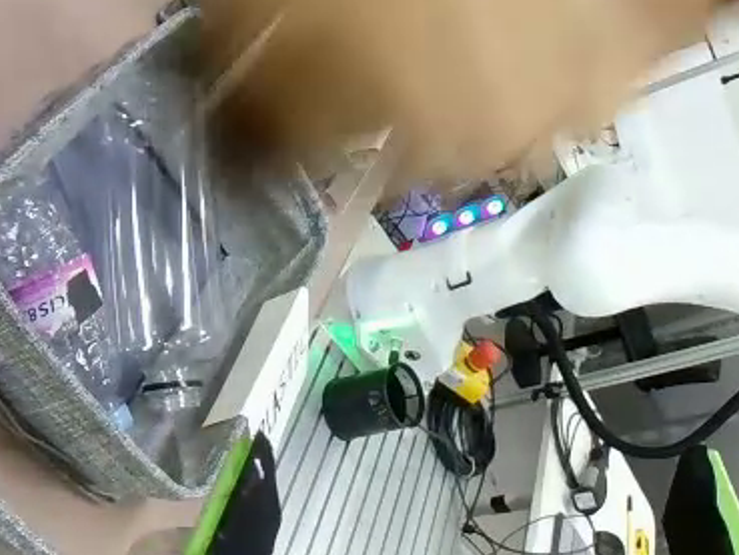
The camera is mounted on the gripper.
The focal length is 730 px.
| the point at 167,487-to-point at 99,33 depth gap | 15.4cm |
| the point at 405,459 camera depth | 100.4cm |
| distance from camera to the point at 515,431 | 123.1cm |
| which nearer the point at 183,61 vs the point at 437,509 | The point at 183,61 |
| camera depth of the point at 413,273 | 93.8cm |
